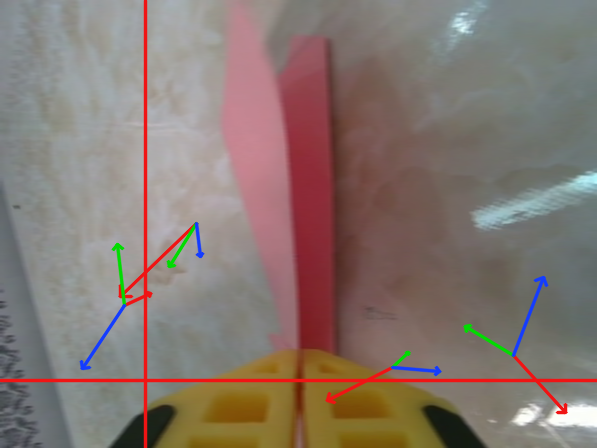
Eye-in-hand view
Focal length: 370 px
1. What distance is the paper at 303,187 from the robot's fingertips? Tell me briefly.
71 mm from the fingertips.
